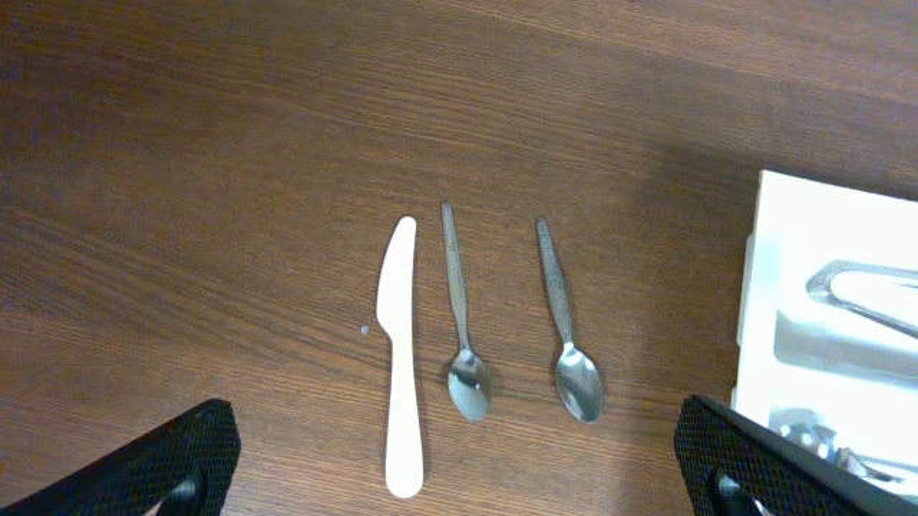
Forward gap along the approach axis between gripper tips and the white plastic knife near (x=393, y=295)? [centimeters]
The white plastic knife near (x=393, y=295): 19.2 centimeters.

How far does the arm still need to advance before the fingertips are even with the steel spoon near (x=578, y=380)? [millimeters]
161 millimeters or so.

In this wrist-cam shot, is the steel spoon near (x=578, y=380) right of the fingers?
yes

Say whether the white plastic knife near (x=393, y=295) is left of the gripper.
yes

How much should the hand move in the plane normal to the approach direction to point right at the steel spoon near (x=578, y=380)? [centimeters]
Go 7.6 centimeters right and 12.8 centimeters down.

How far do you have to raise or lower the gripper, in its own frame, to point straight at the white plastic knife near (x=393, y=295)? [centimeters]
Move the gripper 8.3 centimeters down.

